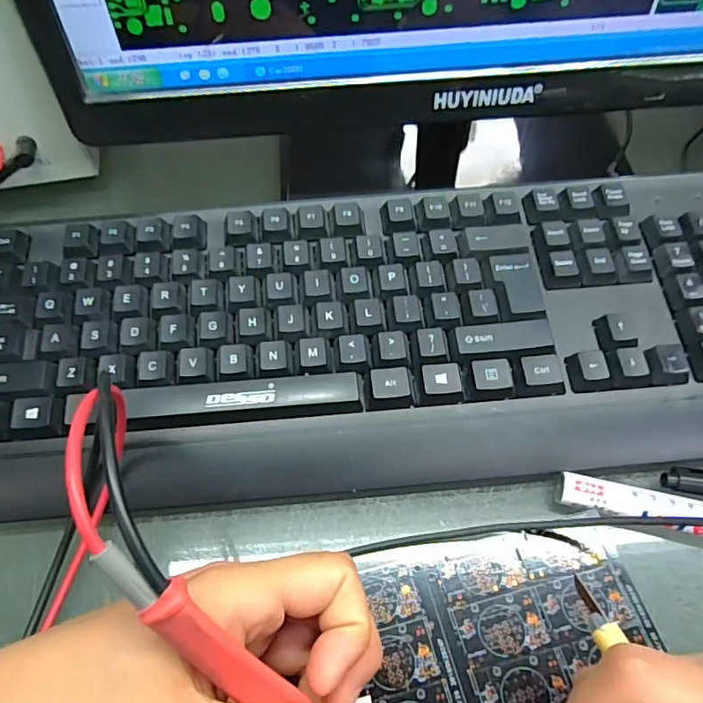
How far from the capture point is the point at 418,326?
26.8cm

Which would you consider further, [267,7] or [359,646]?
[267,7]

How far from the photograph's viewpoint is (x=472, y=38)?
280mm

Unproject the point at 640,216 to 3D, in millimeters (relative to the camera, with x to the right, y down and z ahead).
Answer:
(156, -71, 300)

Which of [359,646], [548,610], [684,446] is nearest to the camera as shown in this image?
[359,646]

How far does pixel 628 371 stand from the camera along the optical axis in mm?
259

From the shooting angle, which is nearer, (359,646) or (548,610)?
(359,646)

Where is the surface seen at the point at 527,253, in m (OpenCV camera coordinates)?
(0.091, -0.049, 0.286)

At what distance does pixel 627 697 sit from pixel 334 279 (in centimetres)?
20.7

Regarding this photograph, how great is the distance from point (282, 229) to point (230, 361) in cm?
8.1

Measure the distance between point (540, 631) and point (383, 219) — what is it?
212mm

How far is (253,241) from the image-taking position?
290mm

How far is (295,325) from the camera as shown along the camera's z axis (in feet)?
0.877

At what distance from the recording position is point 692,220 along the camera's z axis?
0.297 m

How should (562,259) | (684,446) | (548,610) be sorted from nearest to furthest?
(548,610) < (684,446) < (562,259)

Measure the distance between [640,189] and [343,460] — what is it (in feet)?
0.735

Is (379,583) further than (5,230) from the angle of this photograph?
No

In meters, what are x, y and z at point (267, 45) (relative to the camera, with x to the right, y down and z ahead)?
(-0.042, -0.149, 0.277)

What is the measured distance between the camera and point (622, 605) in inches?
8.66

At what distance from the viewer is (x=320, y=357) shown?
26.0cm

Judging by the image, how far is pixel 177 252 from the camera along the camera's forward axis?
11.26 inches

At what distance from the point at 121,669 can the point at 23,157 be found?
0.306m
